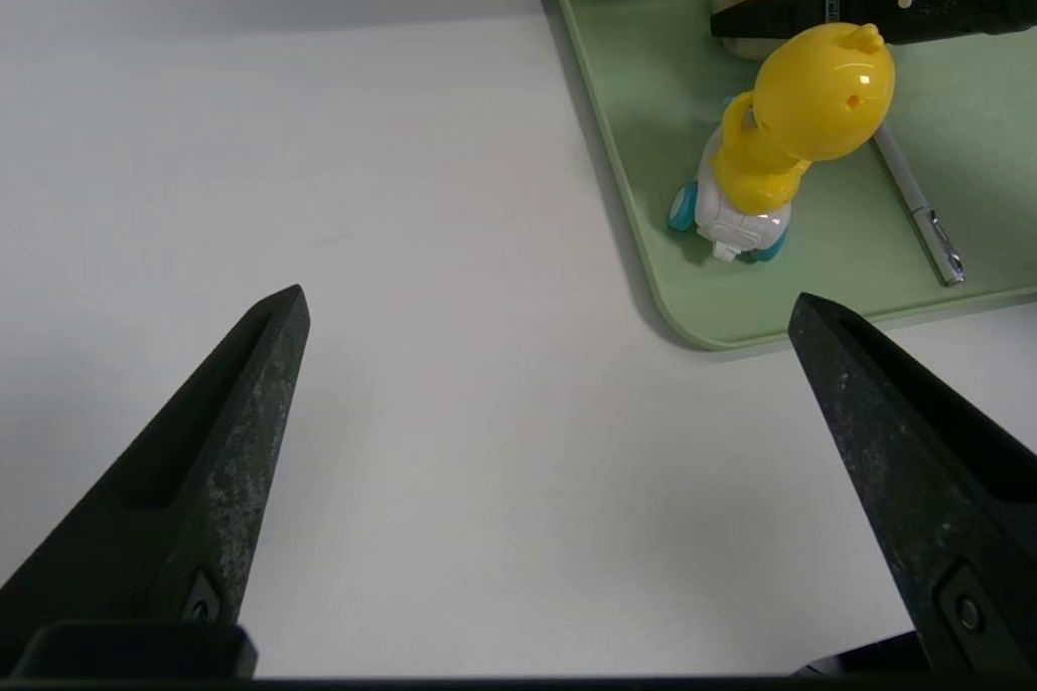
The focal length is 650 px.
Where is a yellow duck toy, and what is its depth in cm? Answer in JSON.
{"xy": [809, 114], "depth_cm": 25.5}
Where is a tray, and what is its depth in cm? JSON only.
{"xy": [1016, 111], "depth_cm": 41.3}
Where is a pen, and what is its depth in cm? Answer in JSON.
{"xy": [944, 256], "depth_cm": 35.5}
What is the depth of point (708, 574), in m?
0.289
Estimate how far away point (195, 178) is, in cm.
31.8
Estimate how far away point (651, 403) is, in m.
0.312
